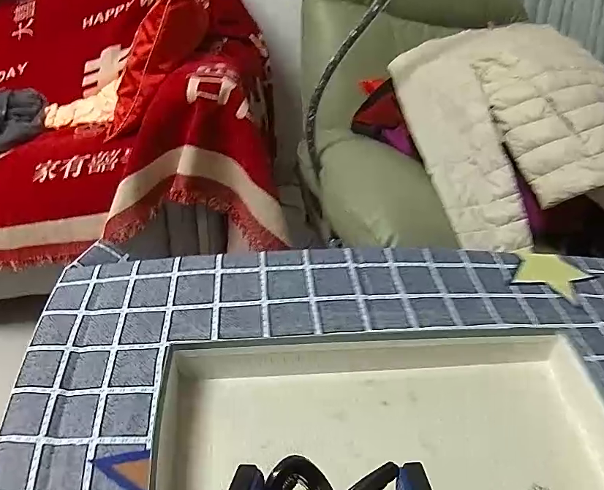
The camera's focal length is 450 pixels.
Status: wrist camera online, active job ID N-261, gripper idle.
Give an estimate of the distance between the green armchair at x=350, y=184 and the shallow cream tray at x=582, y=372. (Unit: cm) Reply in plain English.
Just about 50.7cm.
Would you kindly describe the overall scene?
A shallow, pale open container rests on a table with a grey and white checked cover, and dark gripper tips show at the bottom edge. Behind it are a seat draped in a red throw with white lettering and a green padded chair with a cream quilted item piled on it.
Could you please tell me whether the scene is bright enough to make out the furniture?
Yes, the lighting is bright enough to see the furniture clearly, though the picture is a little soft.
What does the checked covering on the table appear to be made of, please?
Woven fabric
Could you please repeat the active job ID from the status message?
N-261
